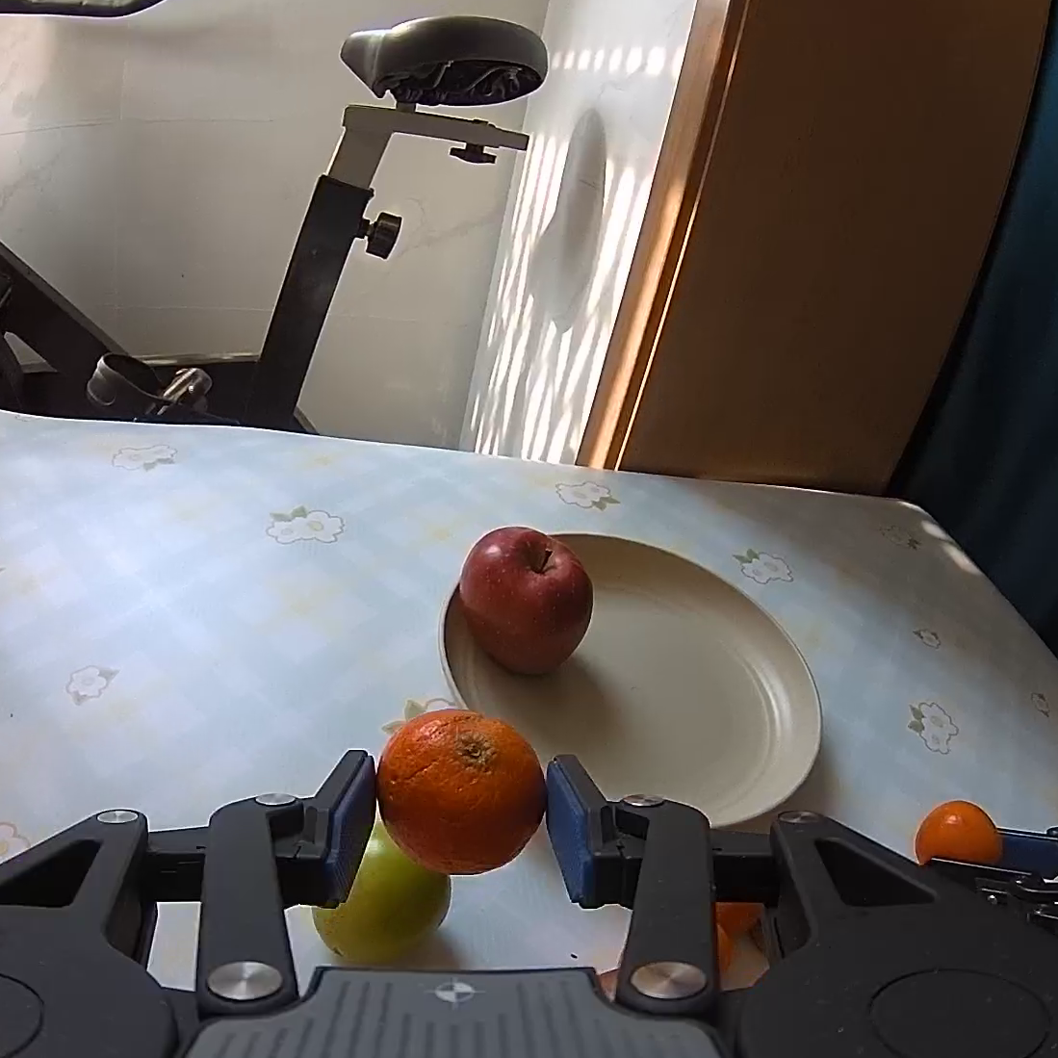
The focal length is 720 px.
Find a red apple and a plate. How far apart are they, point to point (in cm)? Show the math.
Red apple: at (526, 592), depth ~ 31.2 cm
Plate: at (686, 696), depth ~ 35.0 cm
Difference across the image ~ 10.1 cm
Depth difference = 35.0 - 31.2 = 3.8 cm
Total distance = sqrt(difference across the image**2 + depth difference**2) = sqrt(10.1**2 + 3.8**2) = 10.8 cm
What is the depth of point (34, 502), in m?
0.39
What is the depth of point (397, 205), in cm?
94.6
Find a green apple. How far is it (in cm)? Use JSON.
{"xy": [398, 900], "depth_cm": 21.1}
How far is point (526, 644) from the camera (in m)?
0.32
